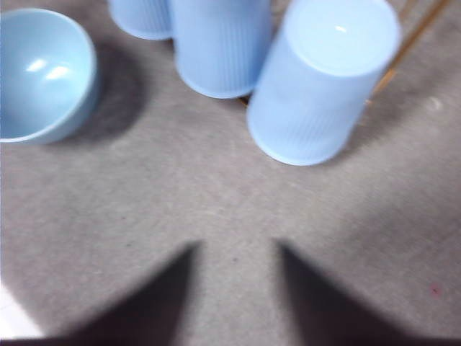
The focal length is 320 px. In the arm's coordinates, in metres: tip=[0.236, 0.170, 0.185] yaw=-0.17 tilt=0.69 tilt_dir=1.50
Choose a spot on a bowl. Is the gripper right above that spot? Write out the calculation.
Bowl: at (50, 83)
Going straight down, the gripper lands at: (249, 266)
Offset right in the picture ~ -0.193 m
Offset up in the picture ~ 0.168 m
Picture right, in the arm's axes = (cos(yaw), sin(yaw)) = (cos(-0.17), sin(-0.17)) = (0.986, -0.169)
Picture up, in the arm's axes = (-sin(yaw), cos(yaw)) = (0.169, 0.986)
Move = offset right * picture right + offset up * picture up = -0.193 * (0.986, -0.169) + 0.168 * (0.169, 0.986) = (-0.162, 0.198) m
Goal = tip + move = (0.236, 0.170) + (-0.162, 0.198) = (0.074, 0.368) m
Distance to move = sqrt((-0.162)**2 + 0.198**2) = 0.256 m
Lined up (within 0.02 m)? 0.256 >= 0.02, so no
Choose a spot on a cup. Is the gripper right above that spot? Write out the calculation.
Cup: at (333, 48)
Going straight down, the gripper lands at: (249, 266)
Offset right in the picture ~ 0.044 m
Offset up in the picture ~ 0.098 m
Picture right, in the arm's axes = (cos(yaw), sin(yaw)) = (cos(-0.17), sin(-0.17)) = (0.986, -0.169)
Picture up, in the arm's axes = (-sin(yaw), cos(yaw)) = (0.169, 0.986)
Move = offset right * picture right + offset up * picture up = 0.044 * (0.986, -0.169) + 0.098 * (0.169, 0.986) = (0.060, 0.089) m
Goal = tip + move = (0.236, 0.170) + (0.060, 0.089) = (0.296, 0.259) m
Distance to move = sqrt(0.060**2 + 0.089**2) = 0.107 m
Lined up (within 0.02 m)? 0.107 >= 0.02, so no
